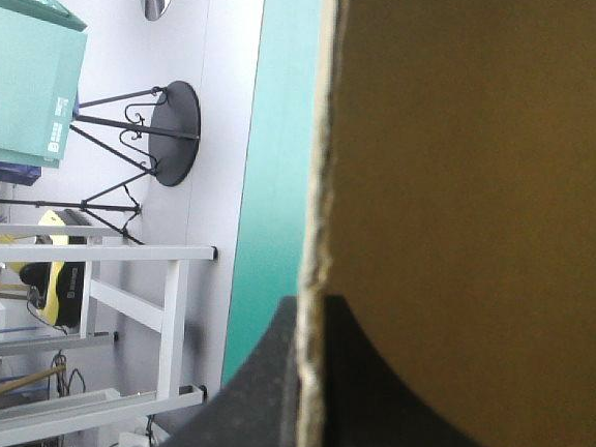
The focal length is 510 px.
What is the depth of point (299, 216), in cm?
43.6
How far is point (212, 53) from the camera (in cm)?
221.8
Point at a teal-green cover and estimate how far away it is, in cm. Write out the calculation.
Location: (34, 56)
Endpoints: (12, 150), (36, 18)
Apparent span = sqrt((36 - 12)**2 + (150 - 18)**2) = 134 px
Real span ~ 47.2 cm
Distance = focal length * real span / apparent span = 510 * 47.2 / 134 = 179.6 cm
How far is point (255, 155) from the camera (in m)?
0.499
